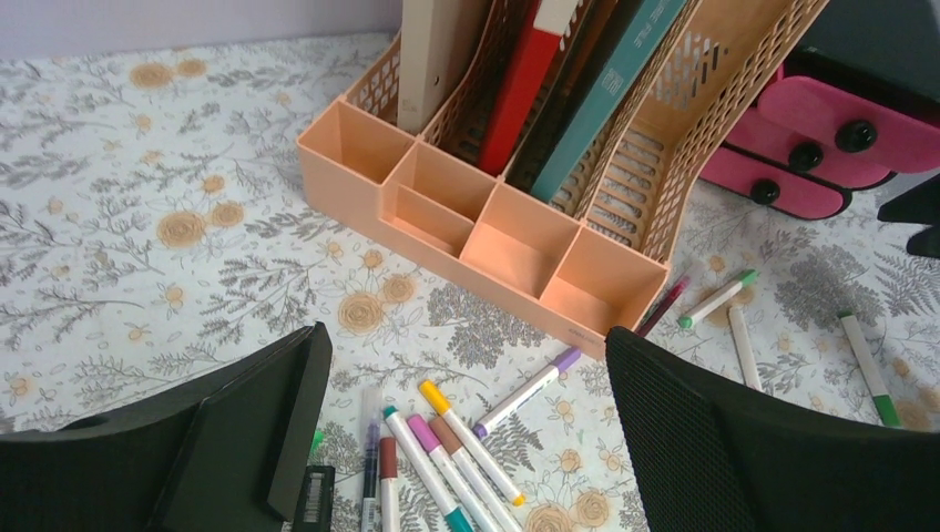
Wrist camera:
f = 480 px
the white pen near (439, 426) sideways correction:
2.4 centimeters left.
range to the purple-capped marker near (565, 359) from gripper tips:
30.2 centimeters.
